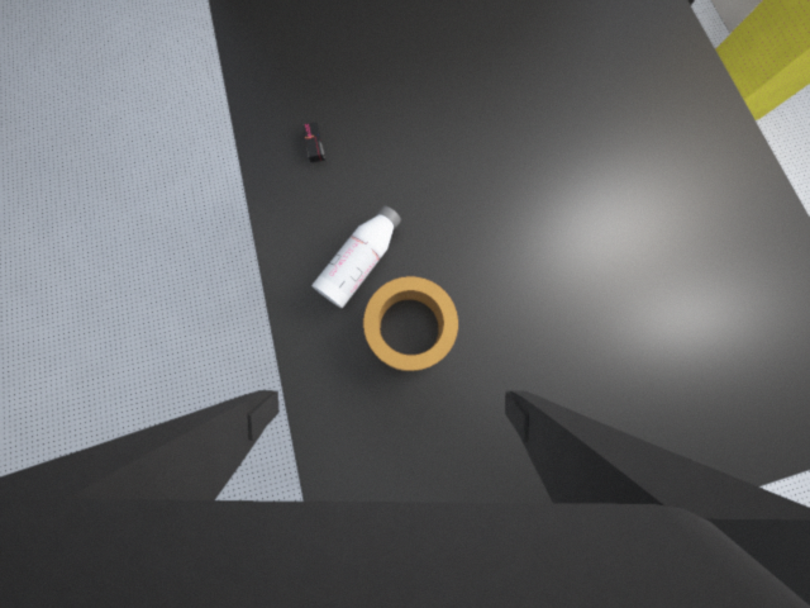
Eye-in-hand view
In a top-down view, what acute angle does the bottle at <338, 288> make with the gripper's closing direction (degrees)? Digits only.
55
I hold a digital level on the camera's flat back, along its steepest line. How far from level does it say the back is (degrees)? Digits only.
13
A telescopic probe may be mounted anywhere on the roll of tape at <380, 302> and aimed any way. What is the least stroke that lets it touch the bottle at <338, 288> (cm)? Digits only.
2.7
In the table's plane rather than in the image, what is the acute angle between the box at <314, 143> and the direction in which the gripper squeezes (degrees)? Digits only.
77
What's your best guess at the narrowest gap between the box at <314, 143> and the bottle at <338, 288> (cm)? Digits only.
12.0
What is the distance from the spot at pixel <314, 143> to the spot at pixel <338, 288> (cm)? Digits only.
22.3
